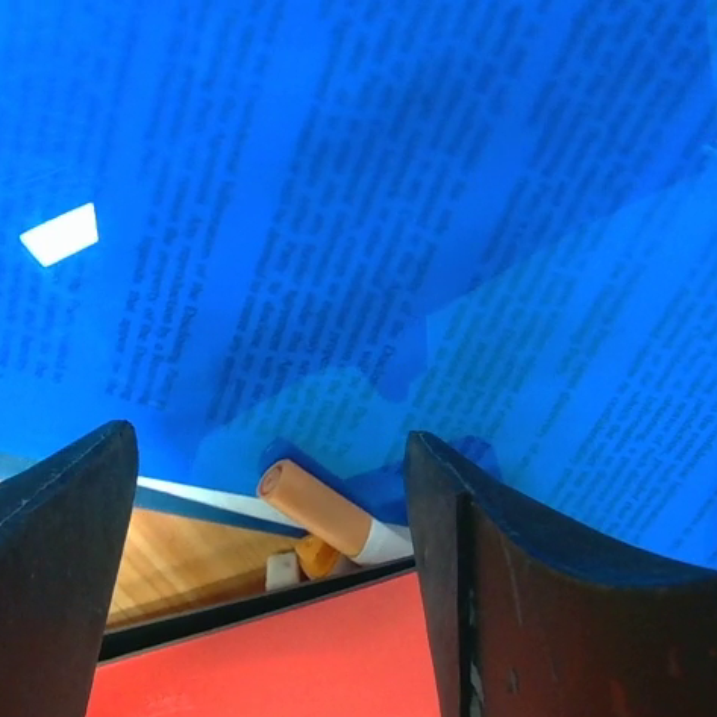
Given the orange-capped pen @ (331,511) and the red folder @ (266,660), the object more distant from the gripper's fingertips is the red folder.
In image coordinates, the gripper lies on the following side of the file @ (340,199): left.
The vertical direction in the picture that takes the orange-capped pen @ (331,511) to the file @ (340,199) is up.
